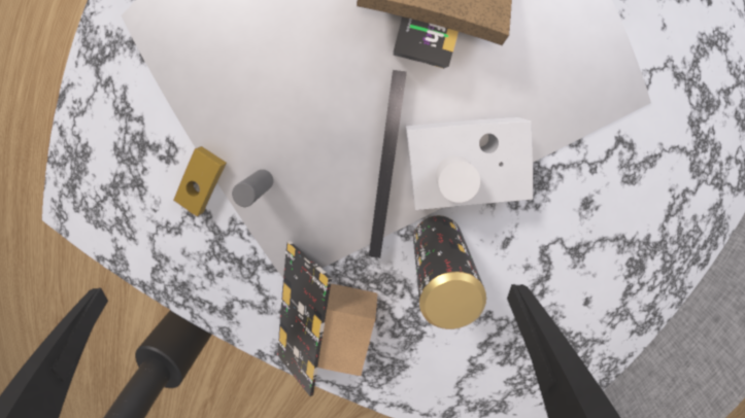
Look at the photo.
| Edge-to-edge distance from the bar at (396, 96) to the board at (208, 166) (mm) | 166 |
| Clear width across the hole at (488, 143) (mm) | 19 |
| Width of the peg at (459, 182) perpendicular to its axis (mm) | 36 |
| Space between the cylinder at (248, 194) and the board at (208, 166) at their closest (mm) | 34 |
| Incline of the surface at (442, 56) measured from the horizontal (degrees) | 0 |
